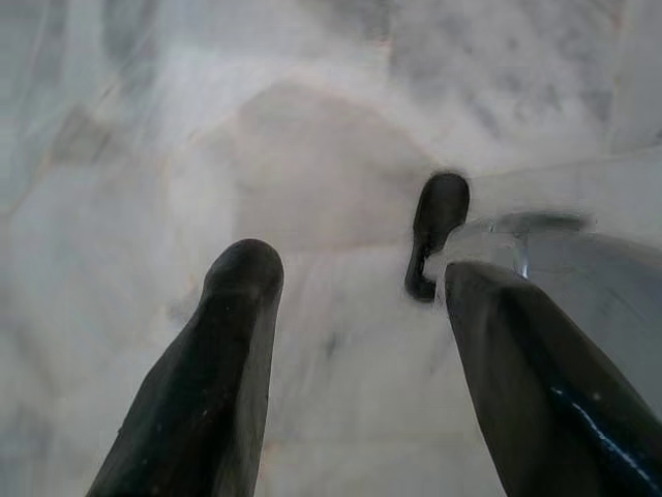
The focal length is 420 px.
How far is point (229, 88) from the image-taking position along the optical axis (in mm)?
598

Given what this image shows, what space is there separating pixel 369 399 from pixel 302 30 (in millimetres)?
546

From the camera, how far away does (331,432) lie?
65.4 cm

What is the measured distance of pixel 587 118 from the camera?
0.579 m

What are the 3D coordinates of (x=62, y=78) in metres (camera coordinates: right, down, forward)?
(-0.401, -0.246, 0.612)

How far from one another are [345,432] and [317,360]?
4.93 inches

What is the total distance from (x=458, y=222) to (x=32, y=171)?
2.098 ft

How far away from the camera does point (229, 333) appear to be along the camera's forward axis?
0.065 m

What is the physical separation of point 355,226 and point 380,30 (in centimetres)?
27.1

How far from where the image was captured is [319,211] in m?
0.610

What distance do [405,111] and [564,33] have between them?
23.5cm

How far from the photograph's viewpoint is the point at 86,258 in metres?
0.646

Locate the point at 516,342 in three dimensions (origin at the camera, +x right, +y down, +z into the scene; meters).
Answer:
(0.029, 0.016, 0.068)

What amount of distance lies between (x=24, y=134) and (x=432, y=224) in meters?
0.621

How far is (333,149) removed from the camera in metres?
0.598

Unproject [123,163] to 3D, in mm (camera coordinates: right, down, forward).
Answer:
(-315, -123, 622)

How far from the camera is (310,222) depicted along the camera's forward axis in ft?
2.011

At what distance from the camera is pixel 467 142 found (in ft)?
1.930
